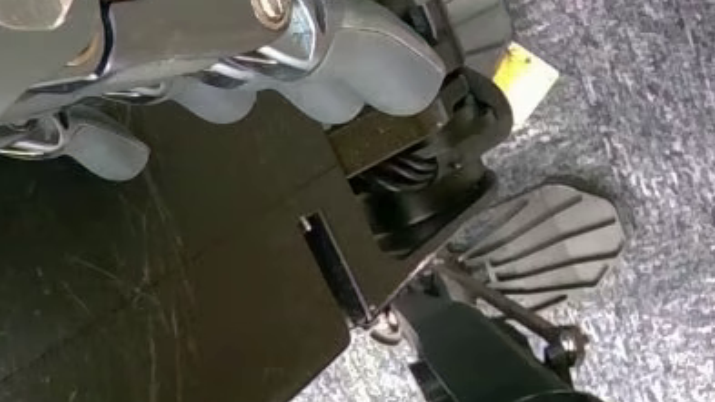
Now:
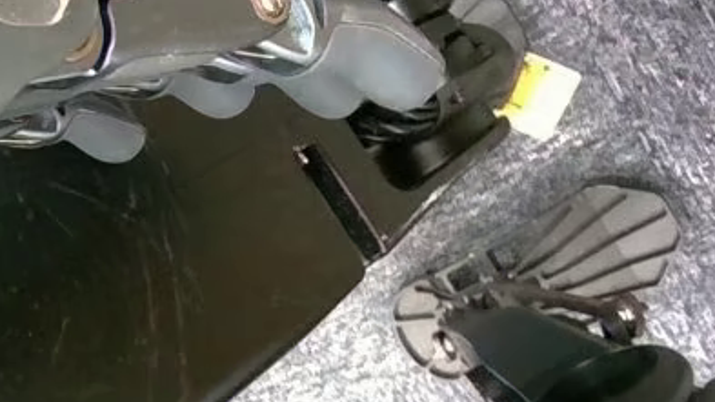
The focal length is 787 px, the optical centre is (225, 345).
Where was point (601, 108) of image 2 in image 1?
[572, 108]
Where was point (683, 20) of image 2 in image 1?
[664, 36]
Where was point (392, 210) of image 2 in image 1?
[382, 278]
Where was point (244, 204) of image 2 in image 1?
[247, 274]
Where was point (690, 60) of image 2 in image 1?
[664, 77]
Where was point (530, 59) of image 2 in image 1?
[513, 48]
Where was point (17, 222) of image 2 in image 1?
[31, 294]
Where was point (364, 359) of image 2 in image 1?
hidden
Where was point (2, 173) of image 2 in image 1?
[20, 244]
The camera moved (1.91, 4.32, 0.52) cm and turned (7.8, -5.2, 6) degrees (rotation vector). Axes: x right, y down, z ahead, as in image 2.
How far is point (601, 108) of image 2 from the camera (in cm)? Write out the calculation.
Same point in image 1: (572, 108)
Lens distortion: small
Corrected for the turn = (572, 108) rotated by (-7.8, 5.2, -6) degrees = (625, 175)
Shift in y = 175 - 108 = 67 px
Pixels from centre = 175 - 345 = -170 px
Depth = (focal length * move down - pixels from centre * move ahead) / shift = (787 * 4.32 - (-170) * 0.52) / 67 = (3399.84 - (-88.4)) / 67 = 3488.24 / 67 = 52.1 cm
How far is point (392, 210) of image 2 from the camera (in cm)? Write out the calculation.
Same point in image 1: (382, 278)
Lens distortion: small
Corrected for the turn = (382, 278) rotated by (-7.8, 5.2, -6) degrees = (455, 365)
Shift in y = 365 - 210 = 155 px
Pixels from centre = 365 - 345 = 20 px
Depth = (focal length * move down - pixels from centre * move ahead) / shift = (787 * 4.32 - 20 * 0.52) / 155 = (3399.84 - 10.4) / 155 = 3389.44 / 155 = 21.9 cm
